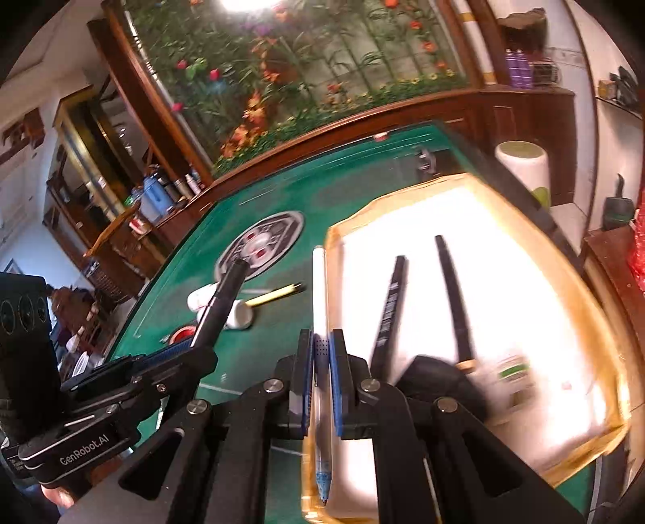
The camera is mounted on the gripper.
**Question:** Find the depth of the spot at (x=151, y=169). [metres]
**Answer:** approximately 1.631 metres

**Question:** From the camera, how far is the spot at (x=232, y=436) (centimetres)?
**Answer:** approximately 5.5 centimetres

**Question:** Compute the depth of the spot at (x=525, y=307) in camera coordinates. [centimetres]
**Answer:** approximately 13.8 centimetres

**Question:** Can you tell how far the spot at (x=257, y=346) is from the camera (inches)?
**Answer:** approximately 10.1 inches

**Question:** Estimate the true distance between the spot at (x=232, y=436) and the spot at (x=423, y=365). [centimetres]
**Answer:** approximately 12.4 centimetres

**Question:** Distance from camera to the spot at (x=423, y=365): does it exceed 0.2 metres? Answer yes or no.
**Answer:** no

